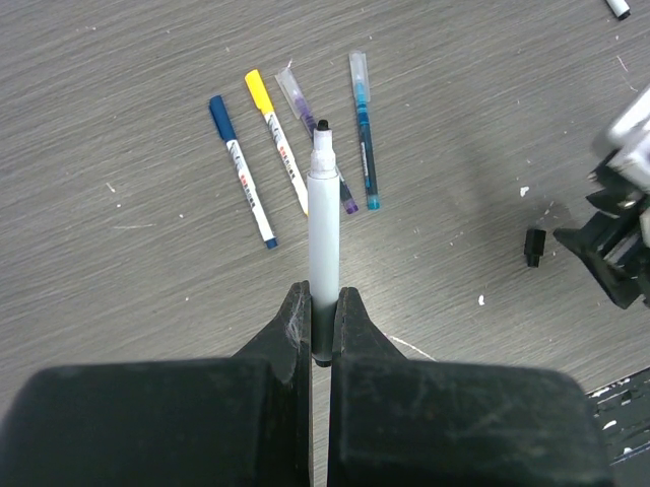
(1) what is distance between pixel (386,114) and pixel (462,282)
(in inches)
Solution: roughly 6.5 in
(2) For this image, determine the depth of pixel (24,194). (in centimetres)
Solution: roughly 34.5 cm
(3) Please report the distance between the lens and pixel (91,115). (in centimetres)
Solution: roughly 34.9 cm
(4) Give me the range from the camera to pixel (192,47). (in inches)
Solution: roughly 13.9 in
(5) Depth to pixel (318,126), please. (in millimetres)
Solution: roughly 103 mm
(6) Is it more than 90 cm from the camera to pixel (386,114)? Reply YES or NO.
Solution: NO
